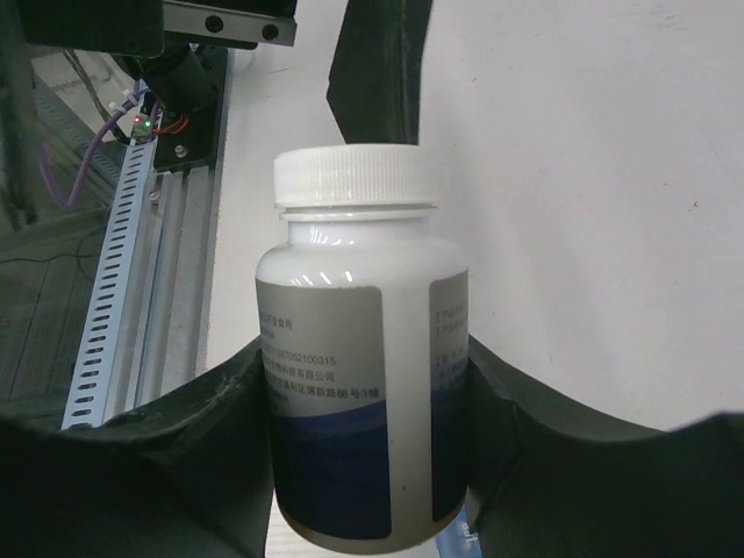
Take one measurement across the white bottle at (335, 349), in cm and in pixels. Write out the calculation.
True span ≈ 4.6 cm
Endpoints: (263, 349), (466, 349)
Apparent span = 466 - 263 = 203 px
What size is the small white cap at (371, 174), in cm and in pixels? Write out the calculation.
True span ≈ 3.6 cm
Endpoints: (274, 177), (440, 173)
Apparent span = √((440 - 274)² + (177 - 173)²) = 166 px
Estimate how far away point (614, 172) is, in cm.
38.3
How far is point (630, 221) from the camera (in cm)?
36.0
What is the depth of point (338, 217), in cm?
9.1
